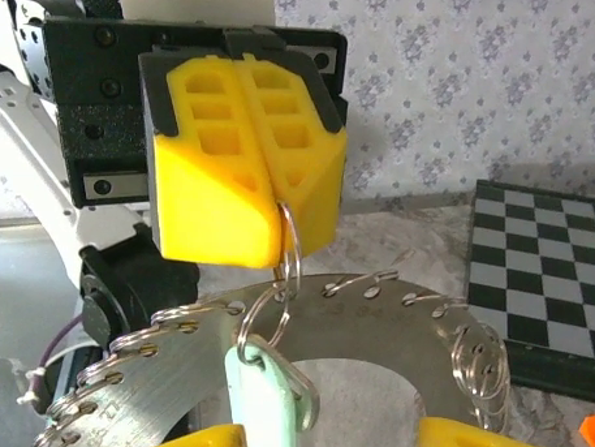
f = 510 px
What is the Euclidean distance between the point at <106, 55> and the point at <61, 226>, in centimeters? approximately 28.7cm
What is the Euclidean distance between the point at <361, 35> and the point at <298, 5>, in centimeters? approximately 9.4cm
What is the Euclidean distance between the point at <544, 332> and the point at <568, 325>, in centimeters? approximately 3.1cm
What's farther from the viewpoint: the point at <298, 5> or the point at <106, 55>? the point at <298, 5>
Let me know the depth of the point at <61, 226>. I need it in centimeters. approximately 41.2cm
What's the distance to the point at <361, 35> from the camera position, in centimeters? approximately 68.1cm
How much more depth does the point at <466, 261> have than the point at <544, 332>, in centimeters? approximately 12.0cm
What's the depth of the point at <568, 325> in this frame, in centimeters? approximately 48.8cm
